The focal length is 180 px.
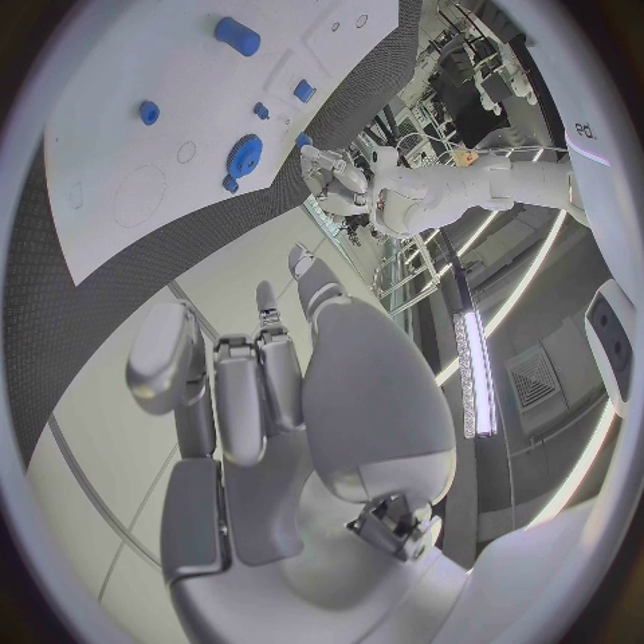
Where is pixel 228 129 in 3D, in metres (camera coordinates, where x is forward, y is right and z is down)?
(0.160, -0.108, -0.190)

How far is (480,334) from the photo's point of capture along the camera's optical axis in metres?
0.492

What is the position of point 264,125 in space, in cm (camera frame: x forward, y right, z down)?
(20.3, -7.7, -23.4)

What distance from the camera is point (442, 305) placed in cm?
260.8

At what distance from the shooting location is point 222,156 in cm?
18.7

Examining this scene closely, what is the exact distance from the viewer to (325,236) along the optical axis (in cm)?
147.7

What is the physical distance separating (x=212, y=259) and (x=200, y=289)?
6.16 inches

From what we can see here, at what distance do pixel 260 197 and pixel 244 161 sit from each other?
0.204 m

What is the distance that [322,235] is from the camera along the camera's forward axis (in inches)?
59.63

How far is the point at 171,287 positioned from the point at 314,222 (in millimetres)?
1194

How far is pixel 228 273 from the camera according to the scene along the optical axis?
919 millimetres

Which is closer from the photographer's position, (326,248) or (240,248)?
(240,248)

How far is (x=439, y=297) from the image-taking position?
2.730 metres

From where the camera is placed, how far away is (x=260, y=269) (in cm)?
107.3

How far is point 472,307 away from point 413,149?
9.332ft

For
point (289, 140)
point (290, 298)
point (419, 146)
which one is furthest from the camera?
point (419, 146)

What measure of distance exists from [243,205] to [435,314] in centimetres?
313.6

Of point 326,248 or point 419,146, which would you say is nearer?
point 326,248

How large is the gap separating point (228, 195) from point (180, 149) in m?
0.158

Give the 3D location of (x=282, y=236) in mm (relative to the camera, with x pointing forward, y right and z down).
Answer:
(1238, -247, -491)

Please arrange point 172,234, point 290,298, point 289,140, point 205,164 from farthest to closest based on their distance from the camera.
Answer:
point 290,298 > point 289,140 > point 172,234 > point 205,164

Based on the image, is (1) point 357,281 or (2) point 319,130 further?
(1) point 357,281

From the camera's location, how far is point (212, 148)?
16.3 centimetres
